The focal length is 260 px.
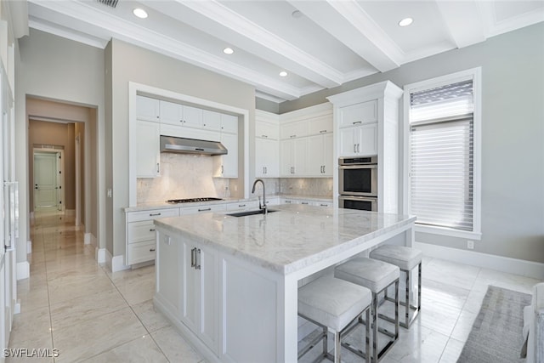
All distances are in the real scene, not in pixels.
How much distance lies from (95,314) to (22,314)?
0.66m

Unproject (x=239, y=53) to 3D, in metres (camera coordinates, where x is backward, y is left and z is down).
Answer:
(-4.16, 0.53, -2.09)

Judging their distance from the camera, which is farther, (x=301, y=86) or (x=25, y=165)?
(x=301, y=86)

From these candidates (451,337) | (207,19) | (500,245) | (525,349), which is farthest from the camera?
(500,245)

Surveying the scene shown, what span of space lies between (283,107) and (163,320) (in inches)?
208

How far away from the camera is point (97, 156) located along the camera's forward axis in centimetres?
392

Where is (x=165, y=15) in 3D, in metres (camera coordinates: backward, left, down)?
(-3.20, 1.34, -2.08)

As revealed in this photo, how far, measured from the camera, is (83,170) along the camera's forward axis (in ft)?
17.1

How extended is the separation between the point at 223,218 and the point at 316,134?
3.47m

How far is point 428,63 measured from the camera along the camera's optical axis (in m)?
4.00

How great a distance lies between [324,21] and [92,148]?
409 cm

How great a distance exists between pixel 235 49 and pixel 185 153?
1925 millimetres

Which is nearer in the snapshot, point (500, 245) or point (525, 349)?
point (525, 349)

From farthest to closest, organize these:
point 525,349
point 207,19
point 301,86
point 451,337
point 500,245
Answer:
point 301,86 > point 500,245 > point 207,19 > point 451,337 > point 525,349

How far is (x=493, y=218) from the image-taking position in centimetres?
350

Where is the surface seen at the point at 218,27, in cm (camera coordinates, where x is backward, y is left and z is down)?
(-311, 66, -187)

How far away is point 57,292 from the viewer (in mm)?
2826

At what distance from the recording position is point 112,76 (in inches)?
134

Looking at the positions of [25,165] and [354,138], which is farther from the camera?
[354,138]

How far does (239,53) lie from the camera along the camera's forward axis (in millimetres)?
4164

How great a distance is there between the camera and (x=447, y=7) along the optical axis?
2805 millimetres

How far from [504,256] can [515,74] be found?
240 centimetres

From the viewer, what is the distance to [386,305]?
2553 mm
